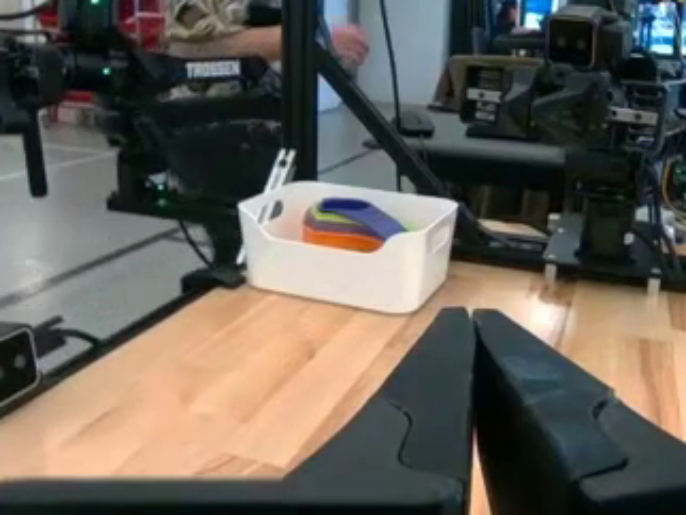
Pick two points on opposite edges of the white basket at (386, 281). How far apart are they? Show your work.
Physical span ≈ 20.0 cm
Edge pixels: (244, 232), (449, 260)
Span in the image = √((449 - 244)² + (260 - 232)²) = 207 px
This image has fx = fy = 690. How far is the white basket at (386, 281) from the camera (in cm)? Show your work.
Distance from the camera = focal length · physical span / span in the image = 690 · 20.0 / 207 = 66.7 cm
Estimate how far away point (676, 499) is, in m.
0.046
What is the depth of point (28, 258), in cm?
305.5
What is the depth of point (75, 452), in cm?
41.7
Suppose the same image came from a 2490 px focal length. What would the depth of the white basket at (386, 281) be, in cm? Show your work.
Distance from the camera = focal length · physical span / span in the image = 2490 · 20.0 / 207 = 240.6 cm
